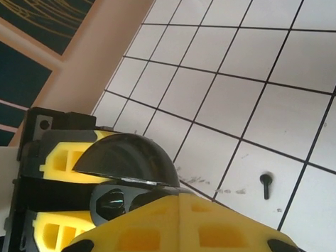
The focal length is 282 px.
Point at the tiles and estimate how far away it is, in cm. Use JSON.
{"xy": [247, 172], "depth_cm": 40.1}
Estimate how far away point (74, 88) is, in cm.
72.6
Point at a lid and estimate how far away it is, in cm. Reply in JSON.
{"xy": [127, 157], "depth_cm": 9.8}
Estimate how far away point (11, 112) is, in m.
0.637
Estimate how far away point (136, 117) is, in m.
0.596
